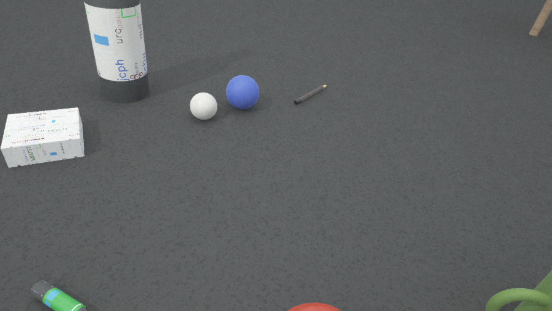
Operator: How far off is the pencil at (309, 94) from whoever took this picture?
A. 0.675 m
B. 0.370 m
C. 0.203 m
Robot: A.
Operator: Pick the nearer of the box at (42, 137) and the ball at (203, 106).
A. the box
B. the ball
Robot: A.
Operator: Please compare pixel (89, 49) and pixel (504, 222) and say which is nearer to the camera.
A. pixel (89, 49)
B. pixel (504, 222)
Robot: B.
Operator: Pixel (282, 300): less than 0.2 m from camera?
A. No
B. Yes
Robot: A.
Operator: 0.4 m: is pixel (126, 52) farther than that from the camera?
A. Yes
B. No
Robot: A.
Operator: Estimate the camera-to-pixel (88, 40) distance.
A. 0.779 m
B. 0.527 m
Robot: A.
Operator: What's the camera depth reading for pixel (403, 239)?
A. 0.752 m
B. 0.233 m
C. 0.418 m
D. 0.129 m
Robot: C.
